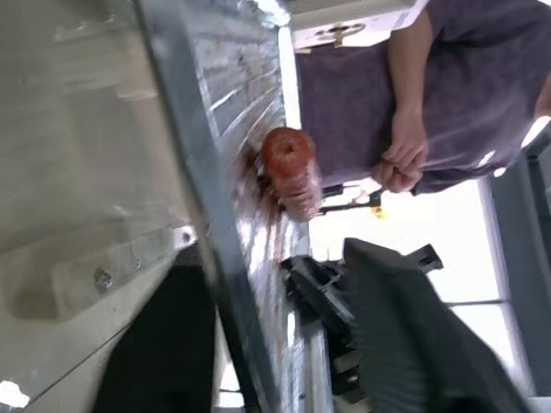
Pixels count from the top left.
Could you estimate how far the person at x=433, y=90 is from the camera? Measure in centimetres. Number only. 92.0
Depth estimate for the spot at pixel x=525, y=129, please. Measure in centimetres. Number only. 97.4
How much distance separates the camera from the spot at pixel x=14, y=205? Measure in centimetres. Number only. 17.8
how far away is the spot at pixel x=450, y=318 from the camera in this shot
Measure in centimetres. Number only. 7.1
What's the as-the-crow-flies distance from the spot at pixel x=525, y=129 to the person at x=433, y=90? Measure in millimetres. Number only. 223
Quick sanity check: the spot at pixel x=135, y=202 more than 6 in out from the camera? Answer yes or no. yes
